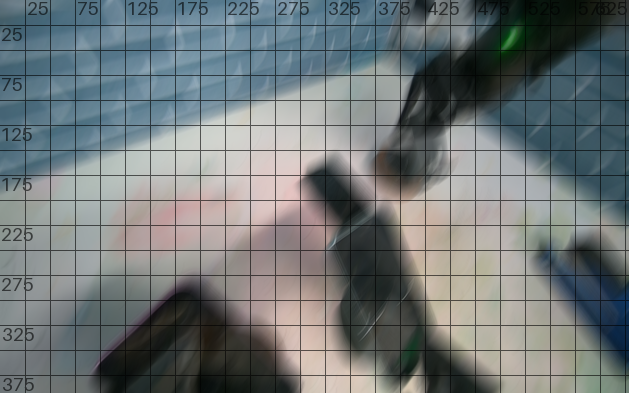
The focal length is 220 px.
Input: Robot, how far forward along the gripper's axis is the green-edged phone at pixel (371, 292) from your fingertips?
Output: 3.2 inches
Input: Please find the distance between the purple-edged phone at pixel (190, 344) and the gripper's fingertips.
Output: 1.8 inches
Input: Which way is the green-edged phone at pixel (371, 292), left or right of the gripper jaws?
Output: right
